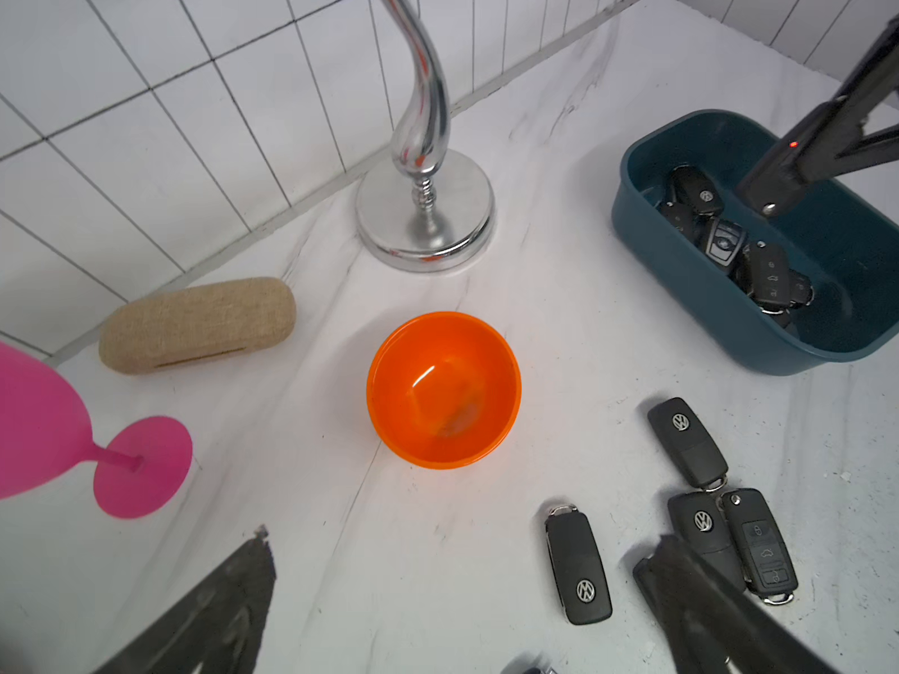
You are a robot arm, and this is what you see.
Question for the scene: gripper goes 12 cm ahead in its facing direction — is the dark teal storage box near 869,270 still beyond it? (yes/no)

Yes

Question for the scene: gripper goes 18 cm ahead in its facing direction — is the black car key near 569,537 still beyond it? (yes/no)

No

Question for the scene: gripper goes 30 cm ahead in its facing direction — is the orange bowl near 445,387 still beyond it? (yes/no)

No

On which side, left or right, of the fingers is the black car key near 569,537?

Right

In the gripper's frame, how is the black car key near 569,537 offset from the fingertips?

8.3 cm right, 14.8 cm down, 11.4 cm forward

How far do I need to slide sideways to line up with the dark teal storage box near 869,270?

36.8 cm right

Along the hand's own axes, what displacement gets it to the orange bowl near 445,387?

0.4 cm left, 8.8 cm down, 19.9 cm forward

